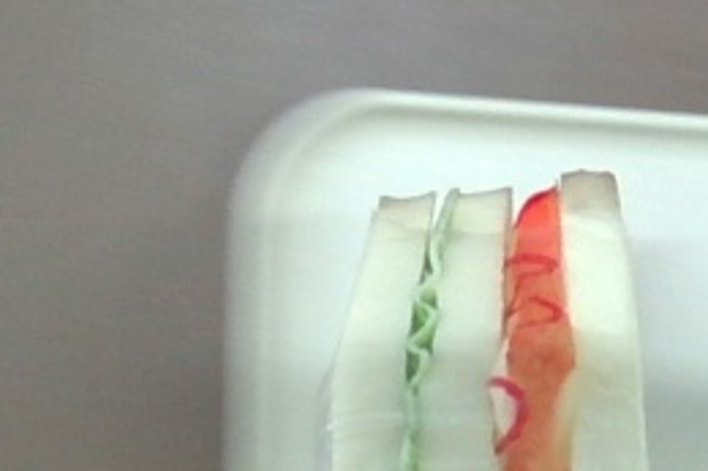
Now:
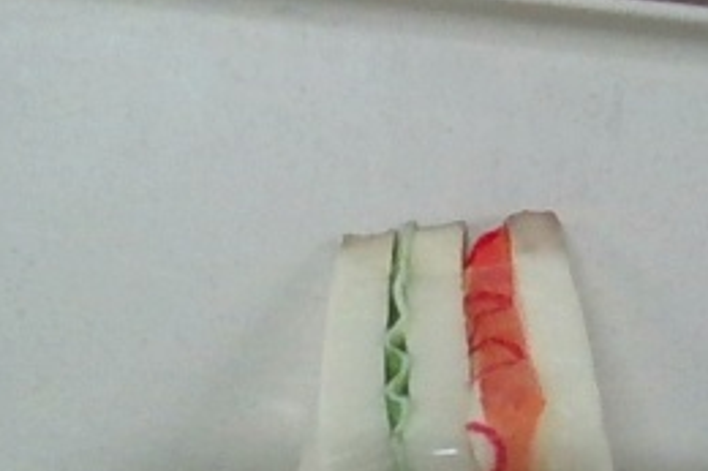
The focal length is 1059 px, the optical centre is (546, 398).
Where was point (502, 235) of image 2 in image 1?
moved
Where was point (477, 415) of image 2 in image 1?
moved
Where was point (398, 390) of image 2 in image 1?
moved
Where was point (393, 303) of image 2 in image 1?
moved
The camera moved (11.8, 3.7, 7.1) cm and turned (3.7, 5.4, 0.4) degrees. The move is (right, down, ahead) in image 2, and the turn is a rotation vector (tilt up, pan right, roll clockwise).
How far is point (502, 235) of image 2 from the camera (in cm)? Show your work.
Same point in image 1: it moved, so can't triangulate
Estimated depth ≈ 21.2 cm
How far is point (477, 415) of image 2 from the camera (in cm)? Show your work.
Same point in image 1: it moved, so can't triangulate
Estimated depth ≈ 17.8 cm
